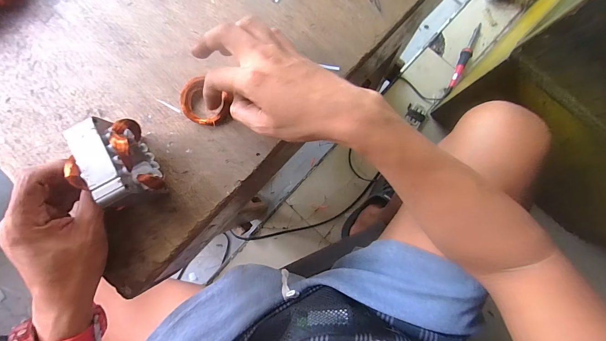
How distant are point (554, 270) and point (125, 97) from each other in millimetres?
457

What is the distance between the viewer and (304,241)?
77.8cm

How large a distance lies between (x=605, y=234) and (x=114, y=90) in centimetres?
112.9

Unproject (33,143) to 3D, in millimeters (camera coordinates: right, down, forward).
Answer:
(-302, -30, 314)

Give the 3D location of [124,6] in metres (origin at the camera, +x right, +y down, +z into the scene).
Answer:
(-0.206, -0.190, 0.325)

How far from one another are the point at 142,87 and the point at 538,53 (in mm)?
559

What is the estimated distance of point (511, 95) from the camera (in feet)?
1.783

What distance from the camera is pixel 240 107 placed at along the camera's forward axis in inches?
10.38

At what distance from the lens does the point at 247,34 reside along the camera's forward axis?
247 millimetres

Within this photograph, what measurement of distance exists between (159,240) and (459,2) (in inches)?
48.23

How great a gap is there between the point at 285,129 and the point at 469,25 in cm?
87.4

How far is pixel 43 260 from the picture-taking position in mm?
232

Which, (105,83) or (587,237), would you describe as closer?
(105,83)

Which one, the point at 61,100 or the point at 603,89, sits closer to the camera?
the point at 61,100

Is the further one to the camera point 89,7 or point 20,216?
point 89,7

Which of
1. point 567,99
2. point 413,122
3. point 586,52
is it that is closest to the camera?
point 586,52

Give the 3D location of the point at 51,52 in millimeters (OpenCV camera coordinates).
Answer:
(-288, -135, 321)

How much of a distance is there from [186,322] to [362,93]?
1.393 ft

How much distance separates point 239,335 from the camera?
38.5 centimetres

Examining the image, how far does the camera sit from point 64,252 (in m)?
0.243

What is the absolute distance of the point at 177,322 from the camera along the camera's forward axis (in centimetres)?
43.2

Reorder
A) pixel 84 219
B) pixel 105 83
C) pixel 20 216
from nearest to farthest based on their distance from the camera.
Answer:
pixel 20 216
pixel 84 219
pixel 105 83

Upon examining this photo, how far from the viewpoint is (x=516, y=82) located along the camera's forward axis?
20.62 inches
